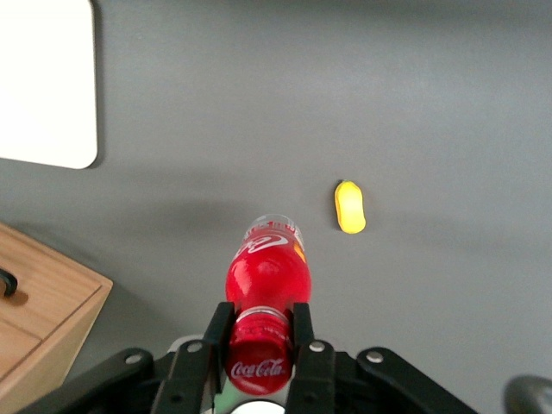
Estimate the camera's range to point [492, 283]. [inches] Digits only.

23.5

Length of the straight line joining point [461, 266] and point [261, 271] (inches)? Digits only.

21.4

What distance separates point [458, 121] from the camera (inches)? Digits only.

19.8

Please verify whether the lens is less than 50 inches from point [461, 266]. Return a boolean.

True

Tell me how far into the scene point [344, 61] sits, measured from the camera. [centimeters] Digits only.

48.0

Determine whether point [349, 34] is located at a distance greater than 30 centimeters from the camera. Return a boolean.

True

